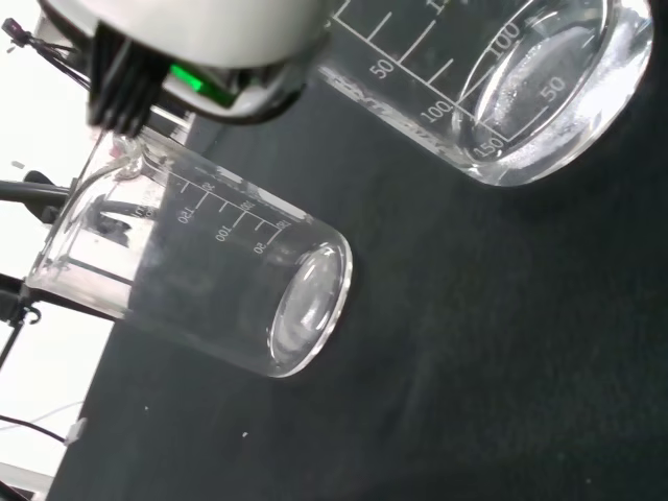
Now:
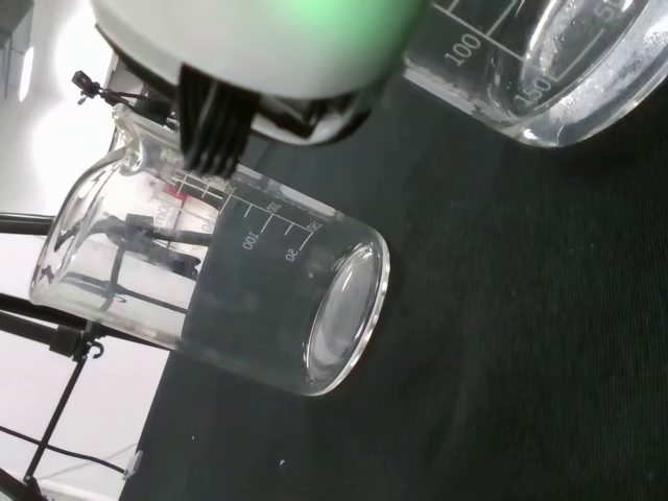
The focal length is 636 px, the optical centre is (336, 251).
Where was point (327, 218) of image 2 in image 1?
[296, 219]
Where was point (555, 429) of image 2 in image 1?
[490, 418]
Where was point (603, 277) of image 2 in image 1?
[534, 300]
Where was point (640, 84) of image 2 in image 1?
[574, 143]
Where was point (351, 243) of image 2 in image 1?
[316, 242]
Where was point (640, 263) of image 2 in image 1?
[562, 293]
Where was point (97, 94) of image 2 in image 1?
[28, 44]
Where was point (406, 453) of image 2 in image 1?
[364, 431]
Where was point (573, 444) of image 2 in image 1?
[504, 430]
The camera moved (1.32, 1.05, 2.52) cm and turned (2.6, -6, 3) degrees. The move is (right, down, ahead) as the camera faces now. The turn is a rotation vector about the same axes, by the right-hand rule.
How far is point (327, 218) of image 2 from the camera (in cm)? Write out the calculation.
Same point in image 1: (296, 219)
Lens distortion: small
Corrected for the turn = (296, 219) rotated by (-2.6, 6, -3) degrees = (362, 248)
Shift in x = 362 − 327 = 35 px
Pixels from centre = 362 − 336 = 26 px
Depth = (focal length × move right − pixels from centre × move ahead) ÷ shift = (636 × 1.32 − 26 × 2.52) ÷ 35 = (839.52 − 65.52) ÷ 35 = 774 ÷ 35 = 22.1 cm
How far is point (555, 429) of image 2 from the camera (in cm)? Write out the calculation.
Same point in image 1: (490, 418)
Lens distortion: small
Corrected for the turn = (490, 418) rotated by (-2.6, 6, -3) degrees = (575, 445)
Shift in x = 575 − 555 = 20 px
Pixels from centre = 575 − 336 = 239 px
Depth = (focal length × move right − pixels from centre × move ahead) ÷ shift = (636 × 1.32 − 239 × 2.52) ÷ 20 = (839.52 − 602.28) ÷ 20 = 237.24 ÷ 20 = 11.9 cm
